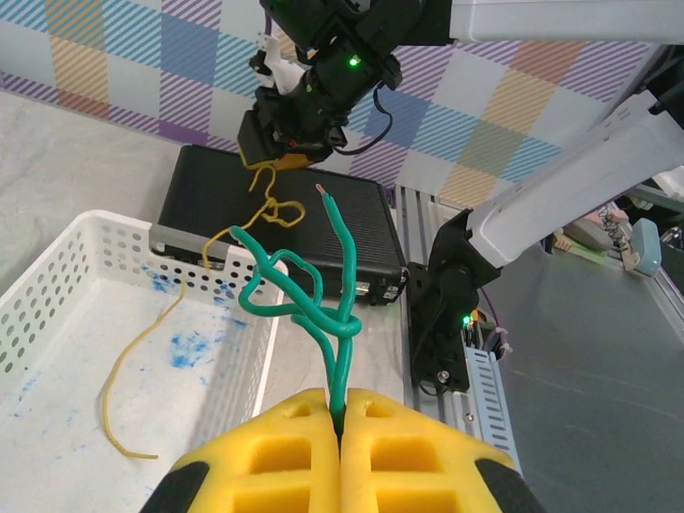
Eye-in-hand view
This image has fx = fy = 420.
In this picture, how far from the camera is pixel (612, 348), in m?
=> Around 0.62 metres.
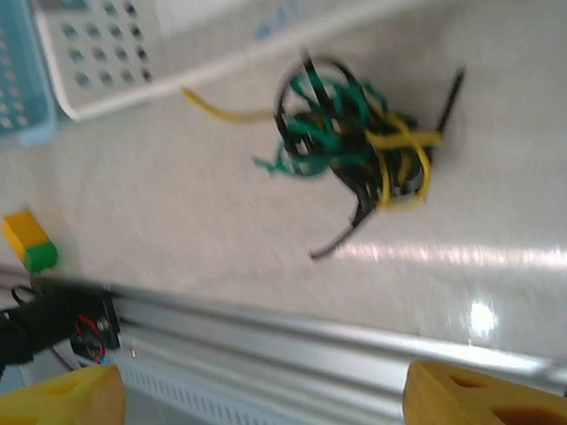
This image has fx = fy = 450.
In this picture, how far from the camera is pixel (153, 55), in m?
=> Around 0.30 metres.
